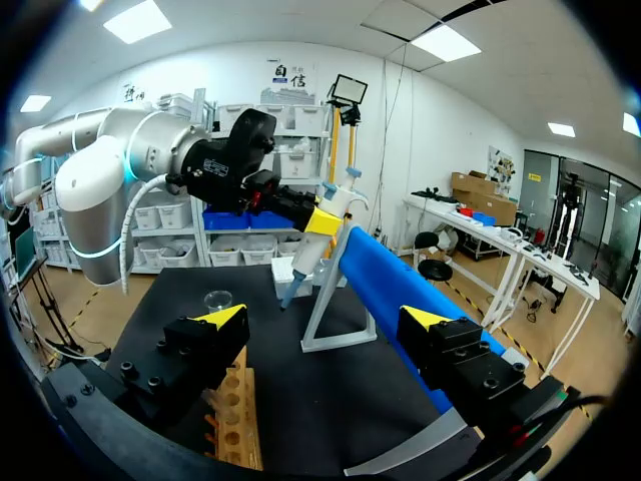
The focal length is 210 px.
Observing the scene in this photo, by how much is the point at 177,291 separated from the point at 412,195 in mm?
2352

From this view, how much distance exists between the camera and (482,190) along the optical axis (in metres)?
2.639

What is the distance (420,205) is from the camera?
6.922 ft

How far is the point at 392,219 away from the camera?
276.8 centimetres

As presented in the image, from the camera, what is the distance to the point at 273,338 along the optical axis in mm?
416

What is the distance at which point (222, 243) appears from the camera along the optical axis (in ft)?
6.519

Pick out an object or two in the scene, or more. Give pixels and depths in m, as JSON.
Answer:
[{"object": "blue stand", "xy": [386, 286], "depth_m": 0.209}]

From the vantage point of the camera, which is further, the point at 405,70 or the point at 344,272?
the point at 405,70

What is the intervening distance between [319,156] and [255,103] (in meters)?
0.936

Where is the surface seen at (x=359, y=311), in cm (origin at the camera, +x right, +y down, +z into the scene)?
(8.8, 19.9, 51.9)

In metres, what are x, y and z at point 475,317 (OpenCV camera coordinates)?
(1.359, 0.751, 1.448)

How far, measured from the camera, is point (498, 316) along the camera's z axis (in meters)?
1.212

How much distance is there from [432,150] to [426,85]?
3.331 feet

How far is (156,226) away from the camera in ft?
5.175

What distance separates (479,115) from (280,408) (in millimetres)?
4420

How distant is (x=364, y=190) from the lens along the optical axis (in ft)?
8.213

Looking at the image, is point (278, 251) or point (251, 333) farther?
point (278, 251)
